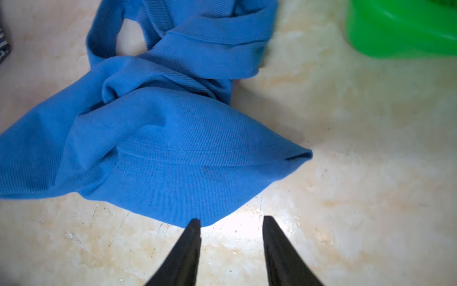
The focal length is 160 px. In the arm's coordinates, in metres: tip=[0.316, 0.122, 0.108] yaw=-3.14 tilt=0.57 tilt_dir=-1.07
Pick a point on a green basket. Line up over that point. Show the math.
Green basket: pixel (419, 19)
Going straight down, the gripper lands at: (251, 193)
Error right in the picture: about 0.087 m
Error up in the picture: about 0.097 m
Picture right, in the arm's axes = (cos(yaw), sin(yaw)) = (cos(-3.14), sin(-3.14)) = (-1.000, -0.002)
Picture up, in the arm's axes = (-sin(yaw), cos(yaw)) = (0.002, -1.000)
Move = error right * picture right + error up * picture up = 0.087 * (-1.000, -0.002) + 0.097 * (0.002, -1.000) = (-0.087, -0.097) m
Goal = tip + move = (0.316, 0.122) + (-0.087, -0.097) = (0.229, 0.025) m
Length of the move = sqrt((-0.087)^2 + (-0.097)^2) = 0.130 m
Lined up before moving (within 0.02 m)? 0.130 >= 0.02, so no
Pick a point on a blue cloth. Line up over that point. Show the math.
Blue cloth: pixel (140, 139)
Going straight down, the gripper lands at: (251, 193)
Error right in the picture: about -0.106 m
Error up in the picture: about 0.053 m
Picture right, in the arm's axes = (cos(yaw), sin(yaw)) = (cos(-3.14), sin(-3.14)) = (-1.000, -0.002)
Picture up, in the arm's axes = (-sin(yaw), cos(yaw)) = (0.002, -1.000)
Move = error right * picture right + error up * picture up = -0.106 * (-1.000, -0.002) + 0.053 * (0.002, -1.000) = (0.106, -0.053) m
Goal = tip + move = (0.316, 0.122) + (0.106, -0.053) = (0.422, 0.069) m
Length of the move = sqrt(0.106^2 + (-0.053)^2) = 0.119 m
Lined up before moving (within 0.02 m)? 0.119 >= 0.02, so no
